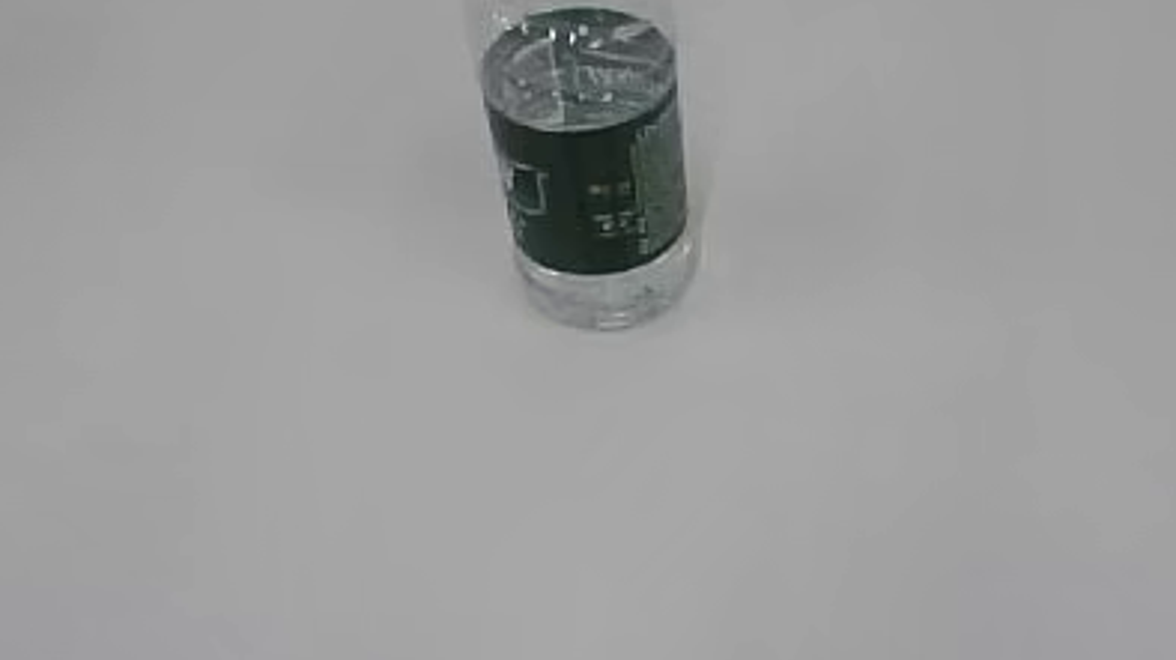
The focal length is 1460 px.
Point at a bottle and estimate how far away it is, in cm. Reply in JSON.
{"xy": [583, 97], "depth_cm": 39.5}
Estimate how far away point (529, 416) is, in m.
0.443
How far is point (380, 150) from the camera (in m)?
0.518
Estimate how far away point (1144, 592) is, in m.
0.405
